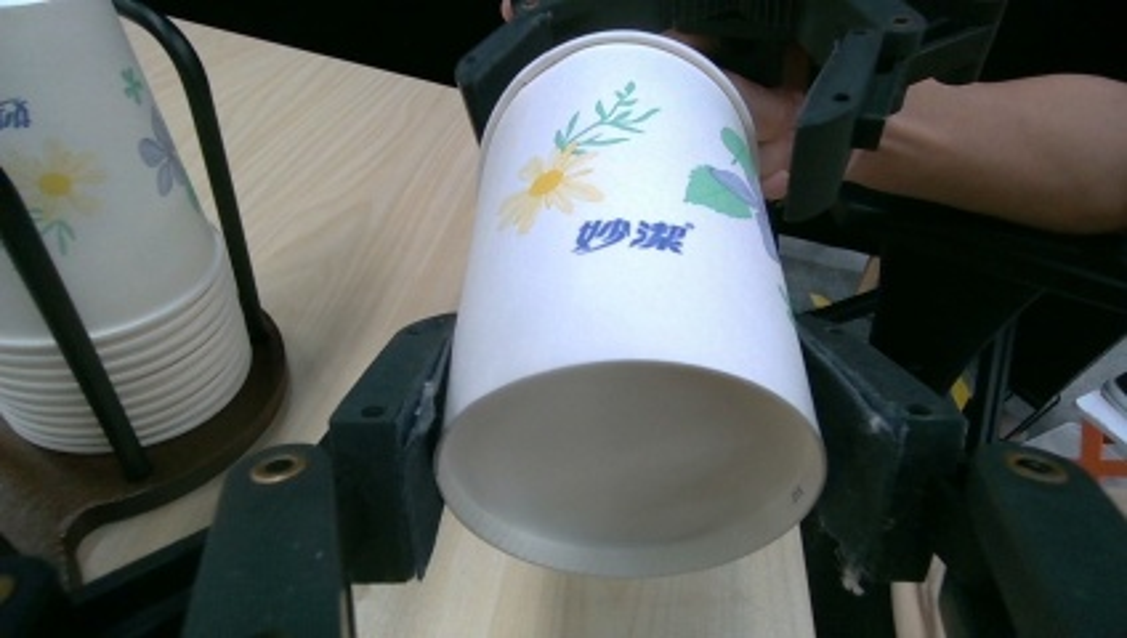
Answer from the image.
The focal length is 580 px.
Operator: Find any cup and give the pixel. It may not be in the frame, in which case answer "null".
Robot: <625, 291>
